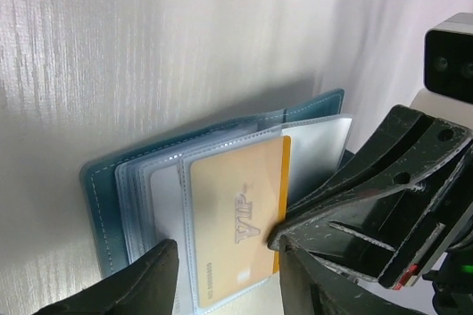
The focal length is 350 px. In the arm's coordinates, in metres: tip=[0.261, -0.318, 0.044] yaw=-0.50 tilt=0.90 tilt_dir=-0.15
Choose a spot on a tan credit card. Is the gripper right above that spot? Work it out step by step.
Tan credit card: pixel (239, 186)
Spot straight below the gripper: (197, 230)
Error right in the picture ≈ 0.025 m
Error up in the picture ≈ 0.013 m
Picture right, in the arm's axes = (cos(yaw), sin(yaw)) = (cos(-0.50), sin(-0.50)) = (0.878, -0.479)
Picture up, in the arm's axes = (-sin(yaw), cos(yaw)) = (0.479, 0.878)
Move = error right · picture right + error up · picture up = 0.025 · (0.878, -0.479) + 0.013 · (0.479, 0.878) = (0.028, -0.001) m
Goal = tip + move = (0.261, -0.318) + (0.028, -0.001) = (0.289, -0.319) m
Length of the move = √(0.028² + (-0.001)²) = 0.028 m
Lined up (within 0.02 m)? 0.028 ≥ 0.02, so no
